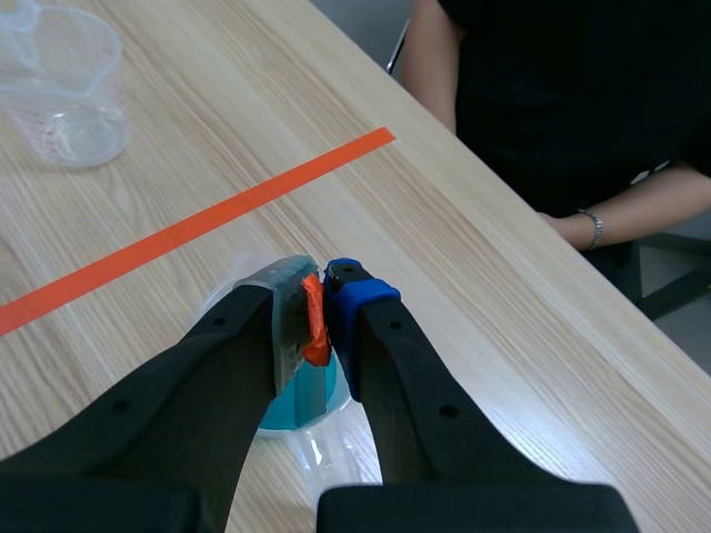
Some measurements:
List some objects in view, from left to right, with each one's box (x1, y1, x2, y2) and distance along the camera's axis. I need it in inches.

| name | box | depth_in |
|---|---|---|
| orange tape strip | [0, 128, 394, 336] | 11.4 |
| clear plastic measuring cup | [0, 0, 128, 167] | 14.0 |
| silver bracelet | [578, 209, 603, 251] | 23.0 |

